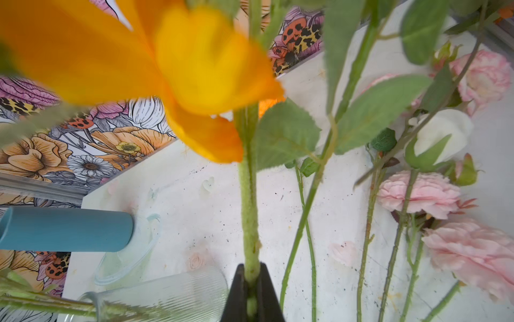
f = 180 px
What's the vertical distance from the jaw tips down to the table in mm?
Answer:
around 223 mm
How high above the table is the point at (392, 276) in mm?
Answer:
around 0 mm
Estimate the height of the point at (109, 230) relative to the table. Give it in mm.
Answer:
around 61 mm
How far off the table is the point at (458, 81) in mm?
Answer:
around 52 mm
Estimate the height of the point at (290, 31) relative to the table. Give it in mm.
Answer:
around 60 mm
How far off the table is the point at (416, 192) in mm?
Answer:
around 45 mm
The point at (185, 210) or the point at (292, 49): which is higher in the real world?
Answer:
the point at (292, 49)
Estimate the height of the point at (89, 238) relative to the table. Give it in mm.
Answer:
around 95 mm
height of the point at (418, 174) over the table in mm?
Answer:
around 47 mm
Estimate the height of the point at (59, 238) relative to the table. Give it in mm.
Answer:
around 145 mm
